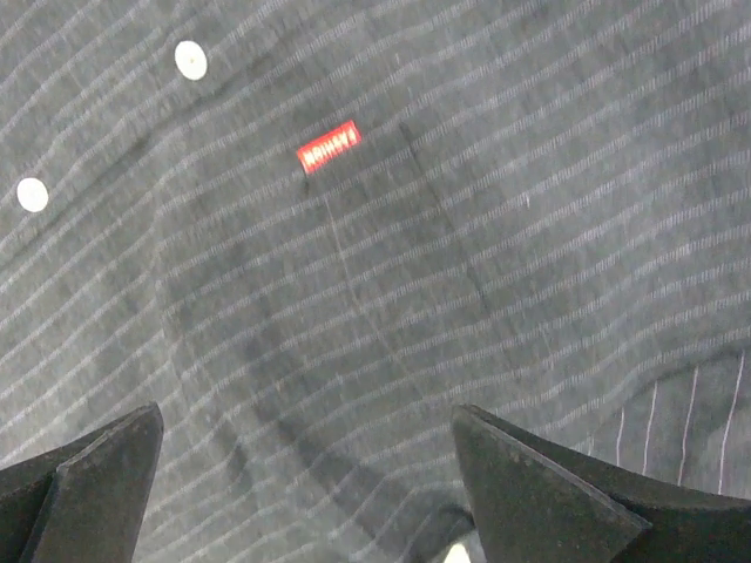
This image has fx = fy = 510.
Question: Which sideways move, left or right, lines the gripper up with the pale button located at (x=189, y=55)?
Answer: left

Question: right or left: where does the pale button have to go to get to the garment located at (x=530, y=260)?
Answer: right

Question: Does the garment located at (x=530, y=260) need to move down or up in the image so that it reaches the pale button?
Answer: up

Question: Determine whether a 6 cm forward translation of the gripper leaves the fingertips short of the point level with the pale button. (yes/no)
Answer: yes

